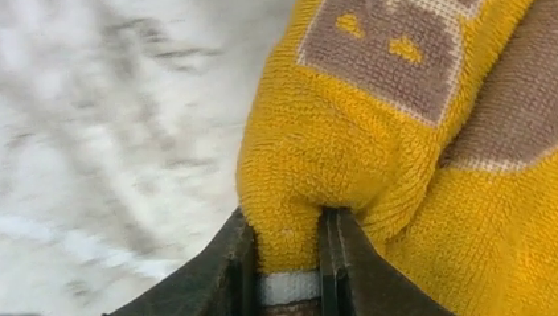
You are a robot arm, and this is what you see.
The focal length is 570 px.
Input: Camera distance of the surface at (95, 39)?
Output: 6.9 inches from the camera.
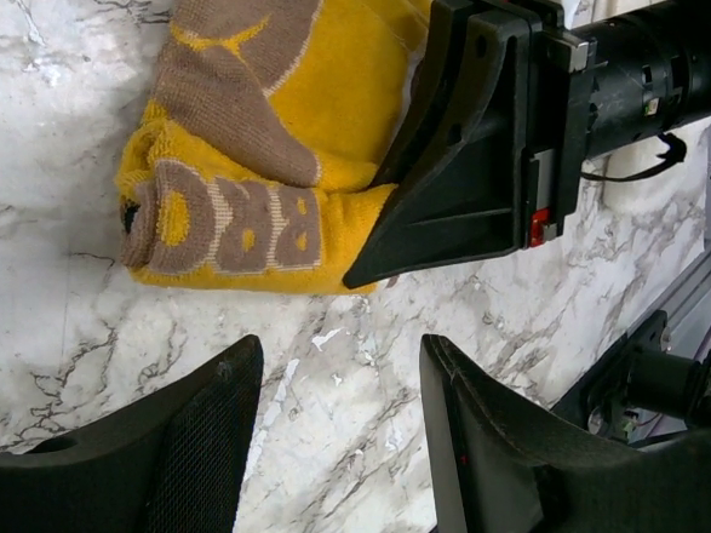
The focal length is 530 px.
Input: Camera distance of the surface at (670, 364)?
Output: 20.1 inches from the camera.
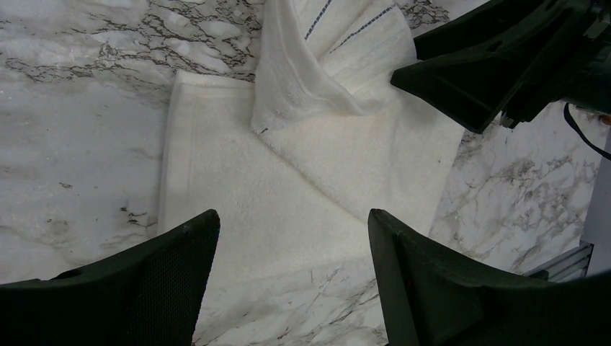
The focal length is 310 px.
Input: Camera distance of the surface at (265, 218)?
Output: 10.0 inches from the camera.
